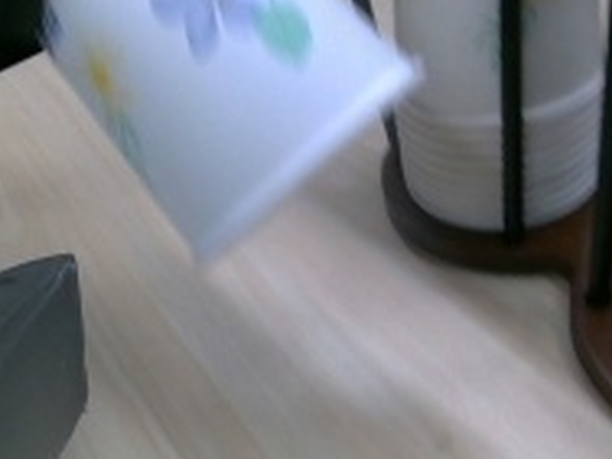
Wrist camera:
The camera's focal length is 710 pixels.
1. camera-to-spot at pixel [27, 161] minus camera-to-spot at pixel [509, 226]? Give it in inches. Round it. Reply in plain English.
Along the depth axis, the spot at pixel [27, 161] lies beyond the spot at pixel [509, 226] by 6 in.
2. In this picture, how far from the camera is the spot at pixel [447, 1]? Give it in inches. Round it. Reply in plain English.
The spot at pixel [447, 1] has a depth from the camera of 8 in.
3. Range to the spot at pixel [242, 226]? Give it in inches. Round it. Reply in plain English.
The spot at pixel [242, 226] appears at a camera distance of 6 in.
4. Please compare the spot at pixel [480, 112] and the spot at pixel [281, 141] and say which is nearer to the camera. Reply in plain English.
Out of the spot at pixel [480, 112] and the spot at pixel [281, 141], closest to the camera is the spot at pixel [281, 141].
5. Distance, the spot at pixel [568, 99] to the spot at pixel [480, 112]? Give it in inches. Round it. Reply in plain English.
The direct distance between the spot at pixel [568, 99] and the spot at pixel [480, 112] works out to 1 in.
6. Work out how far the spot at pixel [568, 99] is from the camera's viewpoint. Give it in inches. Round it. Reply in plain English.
The camera sees the spot at pixel [568, 99] at a depth of 9 in.
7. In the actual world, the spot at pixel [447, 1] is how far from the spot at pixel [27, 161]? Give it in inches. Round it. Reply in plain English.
Taking depth into account, the spot at pixel [447, 1] and the spot at pixel [27, 161] are 10 in apart.
